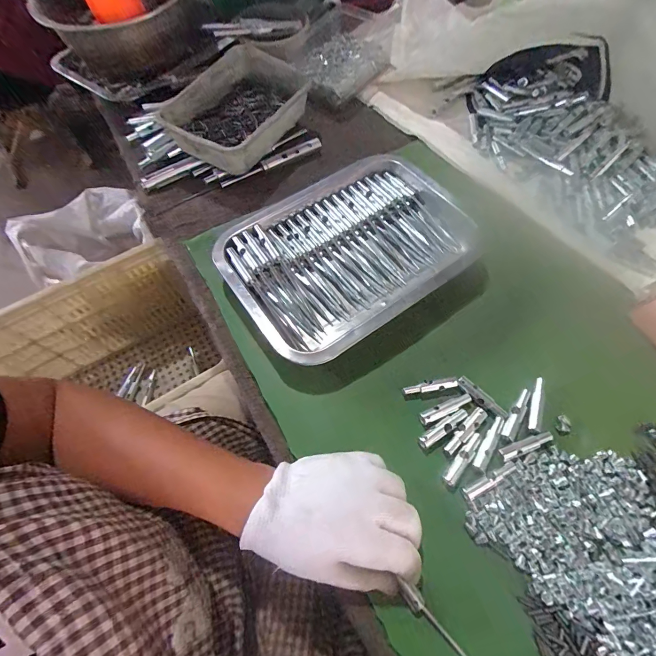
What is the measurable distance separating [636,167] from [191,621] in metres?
0.655

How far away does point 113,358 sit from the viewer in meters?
0.983

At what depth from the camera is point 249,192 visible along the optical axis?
462 millimetres

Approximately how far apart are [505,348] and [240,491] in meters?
0.333

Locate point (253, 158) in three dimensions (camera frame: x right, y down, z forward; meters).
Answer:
(-0.091, -0.209, 0.439)

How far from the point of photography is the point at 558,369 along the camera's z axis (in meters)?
0.418

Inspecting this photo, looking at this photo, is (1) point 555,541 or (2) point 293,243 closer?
(1) point 555,541

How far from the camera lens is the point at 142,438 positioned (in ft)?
1.011

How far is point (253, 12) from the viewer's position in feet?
1.773

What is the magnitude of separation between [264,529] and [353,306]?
0.216 m

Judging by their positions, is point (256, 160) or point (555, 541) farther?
point (256, 160)

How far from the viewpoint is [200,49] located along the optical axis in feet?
1.729

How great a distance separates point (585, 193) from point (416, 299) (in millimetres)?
288

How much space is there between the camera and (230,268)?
0.360m

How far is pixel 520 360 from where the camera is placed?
0.427 m

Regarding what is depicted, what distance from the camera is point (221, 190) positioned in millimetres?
467

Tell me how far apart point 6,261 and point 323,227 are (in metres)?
1.375

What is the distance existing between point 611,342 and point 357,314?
285mm

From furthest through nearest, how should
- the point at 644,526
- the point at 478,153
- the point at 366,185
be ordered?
the point at 478,153
the point at 366,185
the point at 644,526

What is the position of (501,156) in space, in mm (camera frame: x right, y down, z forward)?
(229, -227, 472)

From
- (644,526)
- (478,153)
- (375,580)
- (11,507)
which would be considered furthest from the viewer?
(478,153)

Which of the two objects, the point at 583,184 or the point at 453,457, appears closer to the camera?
the point at 453,457

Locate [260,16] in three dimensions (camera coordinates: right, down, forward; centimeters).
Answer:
(-10.5, -48.5, 55.5)
